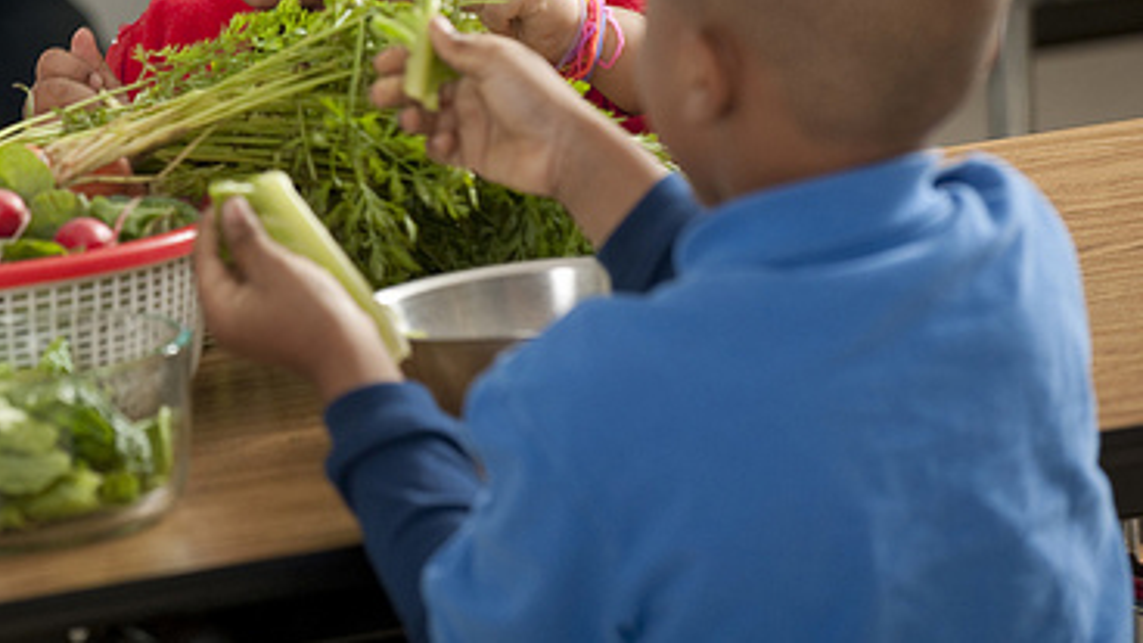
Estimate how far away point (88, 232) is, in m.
2.111
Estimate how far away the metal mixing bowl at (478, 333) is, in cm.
214.5
